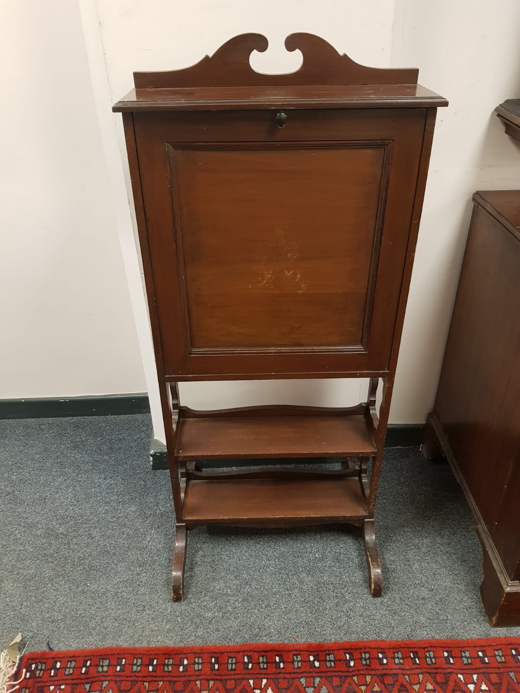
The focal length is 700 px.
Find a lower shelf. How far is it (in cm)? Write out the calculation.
Pixel: (274, 437)
Endpoints: (178, 438), (372, 436)
Size in the image = √((372 − 178)² + (438 − 436)²) = 194 px
Physical size ≈ 51.7 cm
Depth = focal length × physical size / size in the image = 700 × 51.7 / 194 = 186.5 cm
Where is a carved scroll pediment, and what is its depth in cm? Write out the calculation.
Pixel: (244, 75)
Endpoints: (134, 72), (417, 71)
Size in the image = √((417 − 134)² + (72 − 71)²) = 283 px
Physical size ≈ 56.3 cm
Depth = focal length × physical size / size in the image = 700 × 56.3 / 283 = 139.3 cm
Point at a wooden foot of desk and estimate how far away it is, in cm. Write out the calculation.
Pixel: (179, 564)
Endpoints: (176, 601), (181, 525)
Size in the image = √((181 − 176)² + (601 − 525)²) = 76 px
Physical size ≈ 20.5 cm
Depth = focal length × physical size / size in the image = 700 × 20.5 / 76 = 188.8 cm
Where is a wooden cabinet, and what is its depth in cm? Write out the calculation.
Pixel: (277, 267)
Endpoints: (272, 525), (289, 38)
Size in the image = √((289 − 272)² + (525 − 38)²) = 487 px
Physical size ≈ 102.0 cm
Depth = focal length × physical size / size in the image = 700 × 102.0 / 487 = 146.6 cm
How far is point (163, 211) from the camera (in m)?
1.418
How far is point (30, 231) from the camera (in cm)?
216.1
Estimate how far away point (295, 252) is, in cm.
147.4
